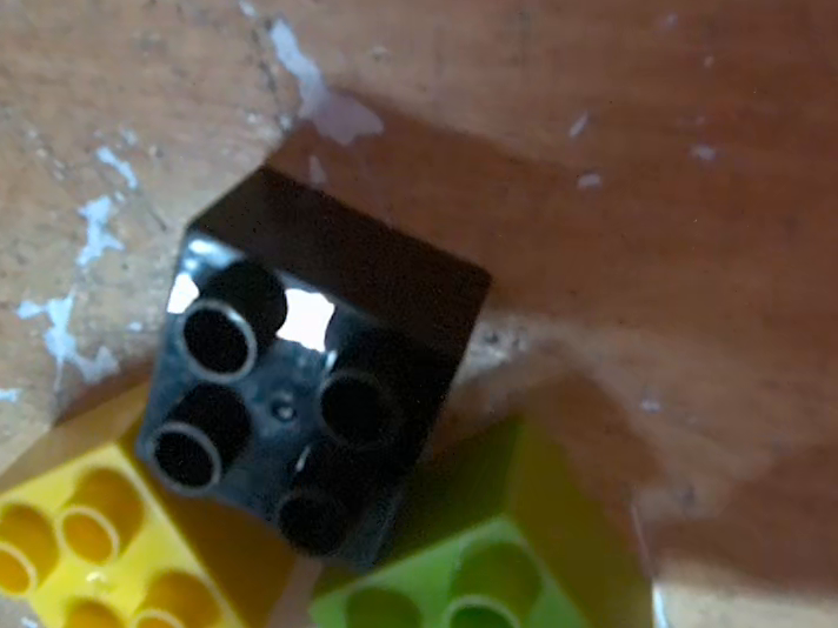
Two claims: the lego at x=323, y=312 is to the left of the yellow brick at x=141, y=572, or the lego at x=323, y=312 is to the right of the yellow brick at x=141, y=572, from the camera's view. Which direction appears in the false claim: left or right?
left
Reading the objects left to right like words in a sentence, does the lego at x=323, y=312 come before or after the yellow brick at x=141, y=572?
after
If you convert top-origin pixel y to y-up coordinates using y' = height - y, which has the smaller y', the yellow brick at x=141, y=572 or the lego at x=323, y=312?
the yellow brick
